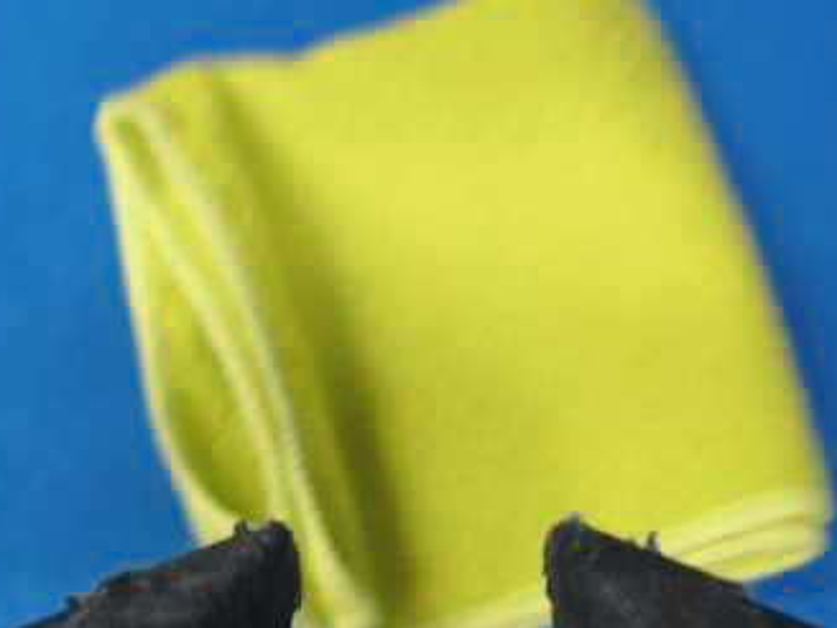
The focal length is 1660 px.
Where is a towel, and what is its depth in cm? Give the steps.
Location: (483, 292)
Opposite edges: (152, 417), (751, 237)
Apparent size = sqrt((751 - 152)^2 + (417 - 237)^2) = 625 px
True size: about 14.5 cm
Depth = focal length * true size / apparent size = 1660 * 14.5 / 625 = 38.5 cm
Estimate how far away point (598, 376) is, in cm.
37.3
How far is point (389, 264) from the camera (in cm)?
38.2
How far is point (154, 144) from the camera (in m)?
0.380
